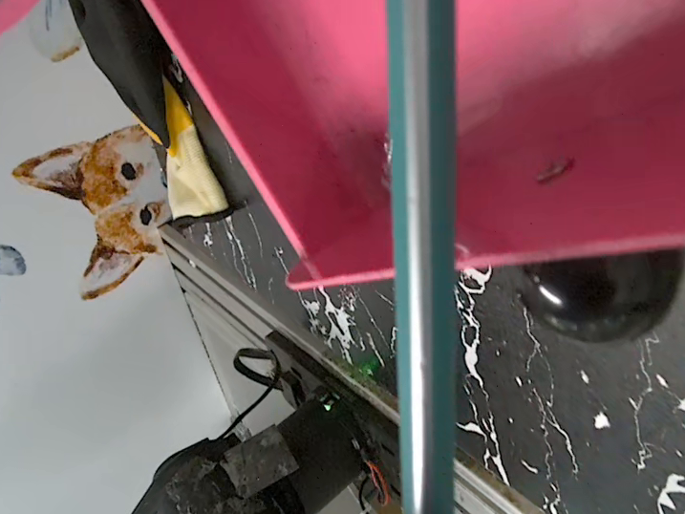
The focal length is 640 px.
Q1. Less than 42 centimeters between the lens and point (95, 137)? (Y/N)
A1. N

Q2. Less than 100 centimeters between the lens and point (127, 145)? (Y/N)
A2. Y

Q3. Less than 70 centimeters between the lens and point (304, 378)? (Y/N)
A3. Y

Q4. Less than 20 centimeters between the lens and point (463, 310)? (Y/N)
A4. N

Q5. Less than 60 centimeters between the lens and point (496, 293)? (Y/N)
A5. Y

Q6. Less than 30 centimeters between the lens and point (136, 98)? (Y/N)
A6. N

